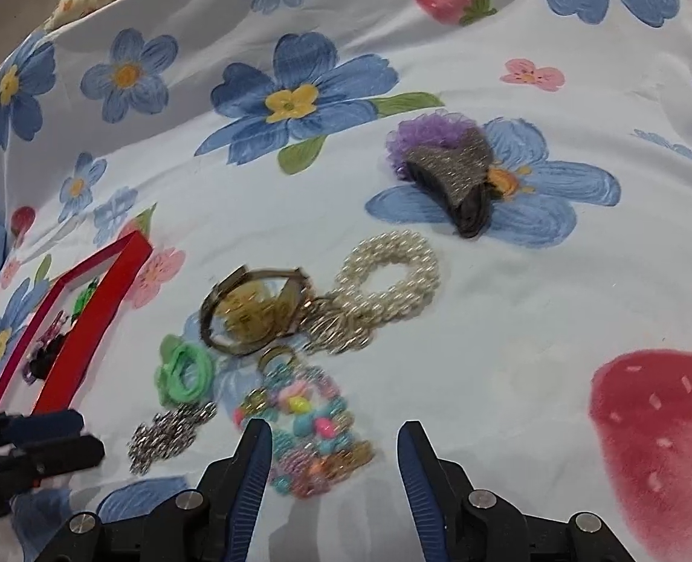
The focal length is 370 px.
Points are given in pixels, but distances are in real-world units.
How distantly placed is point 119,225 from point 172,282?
10.33 inches

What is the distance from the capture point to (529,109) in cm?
31.5

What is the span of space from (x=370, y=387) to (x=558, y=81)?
0.422m

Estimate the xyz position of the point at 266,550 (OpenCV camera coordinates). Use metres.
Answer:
(-0.029, 0.098, 0.108)

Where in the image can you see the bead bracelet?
(317, 432)

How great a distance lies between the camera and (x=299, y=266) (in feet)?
0.811

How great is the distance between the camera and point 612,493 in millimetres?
91

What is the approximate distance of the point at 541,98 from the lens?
328 millimetres

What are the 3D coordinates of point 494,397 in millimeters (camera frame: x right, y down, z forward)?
(62, 47, 141)

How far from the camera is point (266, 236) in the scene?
0.287 meters

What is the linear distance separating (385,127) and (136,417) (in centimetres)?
33.5

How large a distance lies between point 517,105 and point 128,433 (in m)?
0.441

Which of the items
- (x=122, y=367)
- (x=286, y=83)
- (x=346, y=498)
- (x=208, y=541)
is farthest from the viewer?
(x=286, y=83)

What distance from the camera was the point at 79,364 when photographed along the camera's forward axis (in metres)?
0.256

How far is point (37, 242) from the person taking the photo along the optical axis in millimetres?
558

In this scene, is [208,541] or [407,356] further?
[407,356]

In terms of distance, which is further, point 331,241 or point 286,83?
point 286,83

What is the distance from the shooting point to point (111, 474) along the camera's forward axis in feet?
0.564
